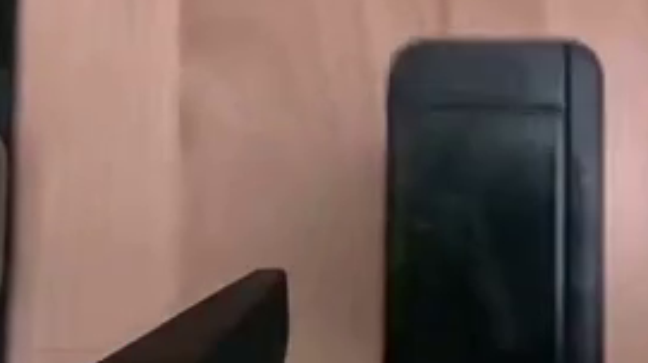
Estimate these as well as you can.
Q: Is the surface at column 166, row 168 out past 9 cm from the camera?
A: yep
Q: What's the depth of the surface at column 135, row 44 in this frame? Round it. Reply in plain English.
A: I'd say 21 cm.
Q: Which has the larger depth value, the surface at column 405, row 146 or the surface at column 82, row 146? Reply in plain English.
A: Probably the surface at column 82, row 146.
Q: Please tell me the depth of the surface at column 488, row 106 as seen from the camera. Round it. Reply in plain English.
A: The depth is 11 cm.
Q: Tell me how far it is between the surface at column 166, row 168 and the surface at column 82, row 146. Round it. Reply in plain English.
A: Roughly 2 cm.
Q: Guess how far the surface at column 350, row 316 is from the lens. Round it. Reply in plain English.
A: Estimated at 19 cm.
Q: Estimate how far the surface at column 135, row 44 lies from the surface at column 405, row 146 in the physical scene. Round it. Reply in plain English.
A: About 12 cm.
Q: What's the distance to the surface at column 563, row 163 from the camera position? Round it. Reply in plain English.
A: I'd say 10 cm.
